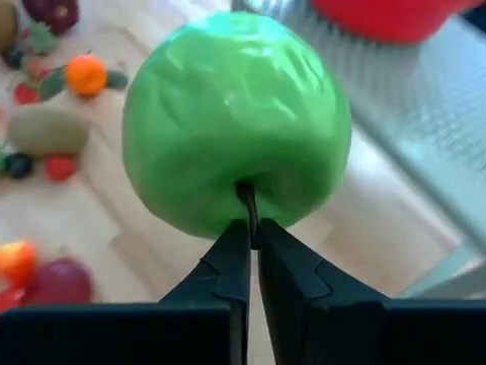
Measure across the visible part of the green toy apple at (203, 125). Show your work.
Physical size ≈ 7.9 cm
Endpoints: (123, 125), (350, 125)
Size in the image = 350 - 123 = 227 px
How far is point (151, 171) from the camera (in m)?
0.108
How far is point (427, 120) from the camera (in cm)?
24.7
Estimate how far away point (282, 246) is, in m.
0.082
